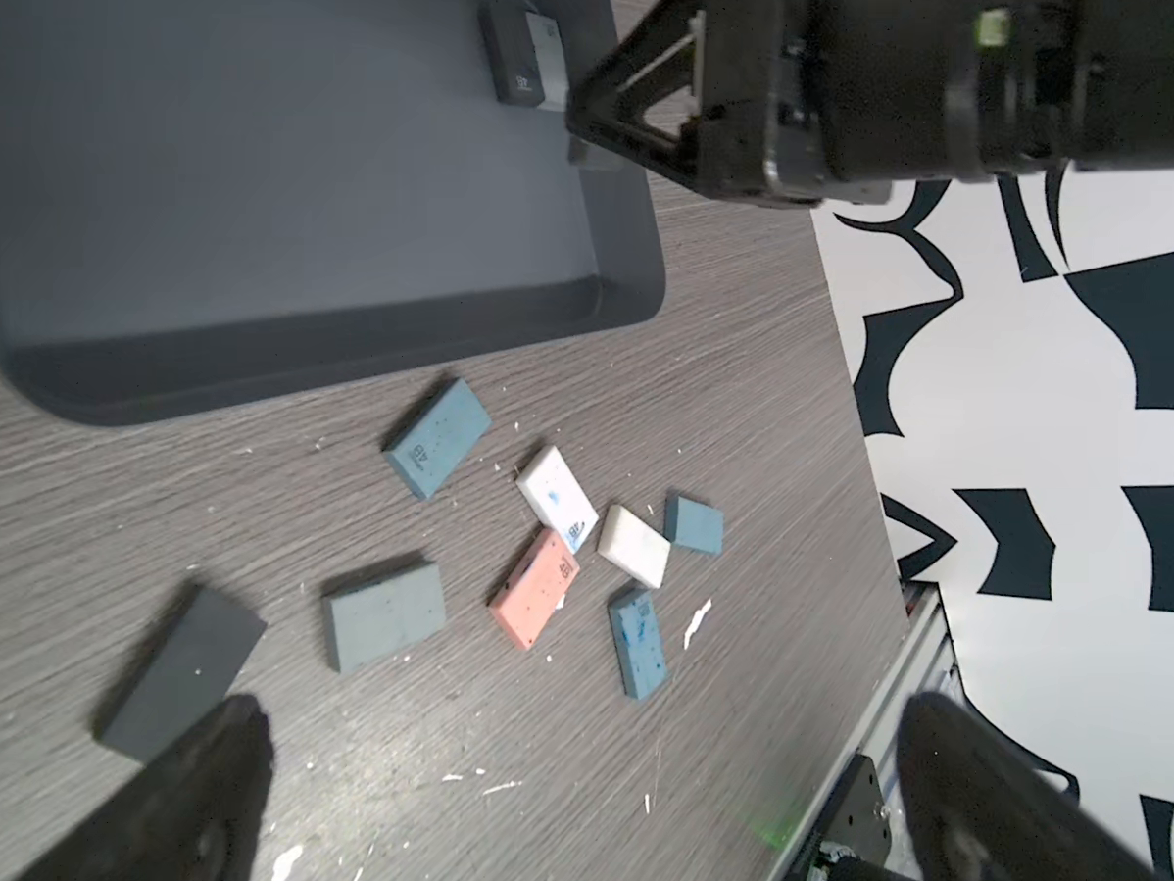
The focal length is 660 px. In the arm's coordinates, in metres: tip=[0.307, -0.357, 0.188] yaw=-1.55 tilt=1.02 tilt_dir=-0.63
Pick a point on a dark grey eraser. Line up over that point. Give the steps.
Dark grey eraser: at (192, 669)
Spot straight below the gripper: (210, 645)
Gap right in the picture ~ -0.004 m
Gap up in the picture ~ -0.006 m
Picture right, in the arm's axes = (cos(yaw), sin(yaw)) = (cos(-1.55), sin(-1.55)) = (0.021, -1.000)
Picture up, in the arm's axes = (-sin(yaw), cos(yaw)) = (1.000, 0.021)
Move = gap right * picture right + gap up * picture up = -0.004 * (0.021, -1.000) + (-0.006) * (1.000, 0.021) = (-0.006, 0.004) m
Goal = tip + move = (0.307, -0.357) + (-0.006, 0.004) = (0.301, -0.353) m
Length of the move = sqrt((-0.006)**2 + 0.004**2) = 0.007 m
Lined up already (within 0.02 m)? 0.007 < 0.02, so yes
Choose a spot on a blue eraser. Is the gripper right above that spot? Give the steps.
Blue eraser: at (427, 453)
Spot straight below the gripper: (210, 645)
Gap right in the picture ~ 0.072 m
Gap up in the picture ~ 0.064 m
Picture right, in the arm's axes = (cos(yaw), sin(yaw)) = (cos(-1.55), sin(-1.55)) = (0.021, -1.000)
Picture up, in the arm's axes = (-sin(yaw), cos(yaw)) = (1.000, 0.021)
Move = gap right * picture right + gap up * picture up = 0.072 * (0.021, -1.000) + 0.064 * (1.000, 0.021) = (0.066, -0.071) m
Goal = tip + move = (0.307, -0.357) + (0.066, -0.071) = (0.373, -0.428) m
Length of the move = sqrt(0.066**2 + (-0.071)**2) = 0.097 m
Lined up (within 0.02 m)? 0.097 >= 0.02, so no
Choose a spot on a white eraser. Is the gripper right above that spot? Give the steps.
White eraser: at (545, 481)
Spot straight below the gripper: (210, 645)
Gap right in the picture ~ 0.140 m
Gap up in the picture ~ 0.058 m
Picture right, in the arm's axes = (cos(yaw), sin(yaw)) = (cos(-1.55), sin(-1.55)) = (0.021, -1.000)
Picture up, in the arm's axes = (-sin(yaw), cos(yaw)) = (1.000, 0.021)
Move = gap right * picture right + gap up * picture up = 0.140 * (0.021, -1.000) + 0.058 * (1.000, 0.021) = (0.061, -0.139) m
Goal = tip + move = (0.307, -0.357) + (0.061, -0.139) = (0.368, -0.496) m
Length of the move = sqrt(0.061**2 + (-0.139)**2) = 0.152 m
Lined up (within 0.02 m)? 0.152 >= 0.02, so no
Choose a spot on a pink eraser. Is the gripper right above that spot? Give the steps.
Pink eraser: at (545, 571)
Spot straight below the gripper: (210, 645)
Gap right in the picture ~ 0.141 m
Gap up in the picture ~ 0.020 m
Picture right, in the arm's axes = (cos(yaw), sin(yaw)) = (cos(-1.55), sin(-1.55)) = (0.021, -1.000)
Picture up, in the arm's axes = (-sin(yaw), cos(yaw)) = (1.000, 0.021)
Move = gap right * picture right + gap up * picture up = 0.141 * (0.021, -1.000) + 0.020 * (1.000, 0.021) = (0.023, -0.141) m
Goal = tip + move = (0.307, -0.357) + (0.023, -0.141) = (0.330, -0.498) m
Length of the move = sqrt(0.023**2 + (-0.141)**2) = 0.143 m
Lined up (within 0.02 m)? 0.143 >= 0.02, so no
